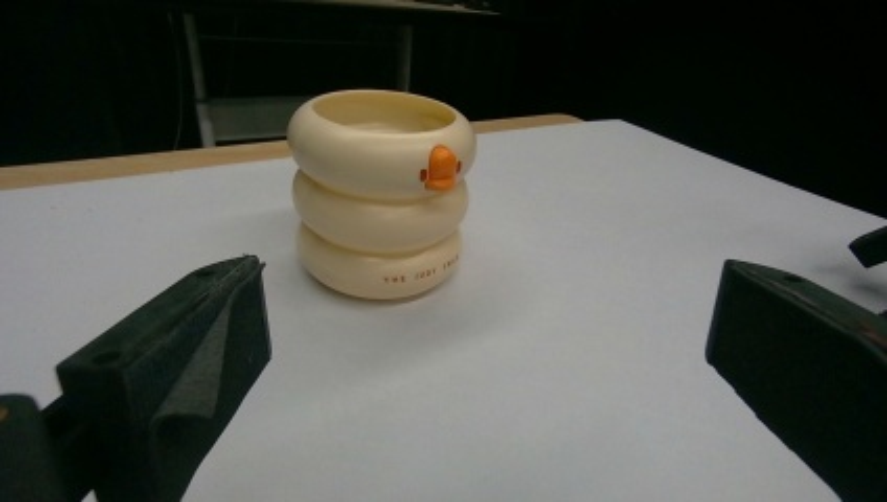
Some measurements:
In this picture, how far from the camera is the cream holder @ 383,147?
8.4 inches
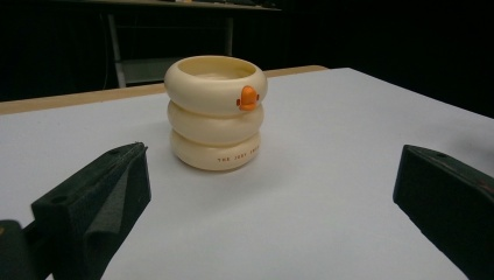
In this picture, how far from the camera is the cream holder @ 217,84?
8.6 inches
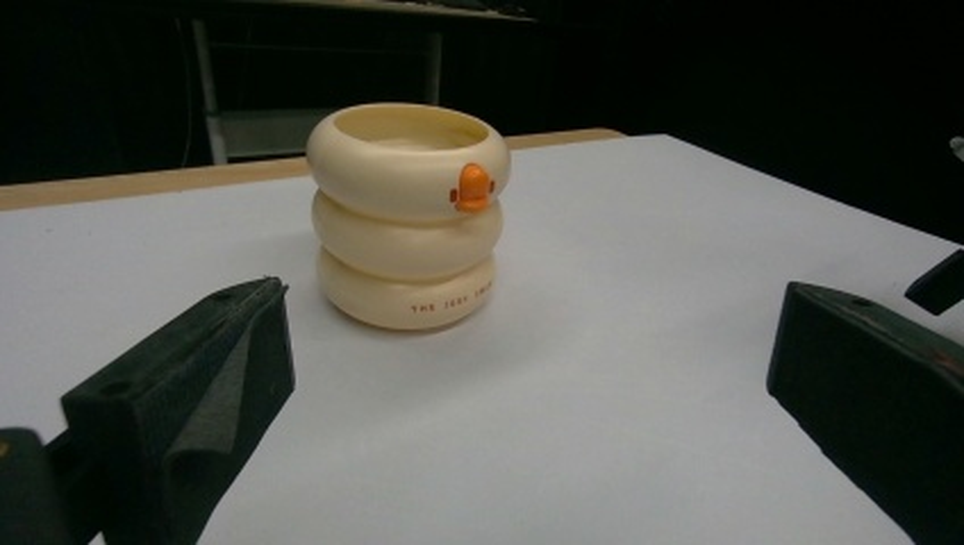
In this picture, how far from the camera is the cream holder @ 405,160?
8.5 inches
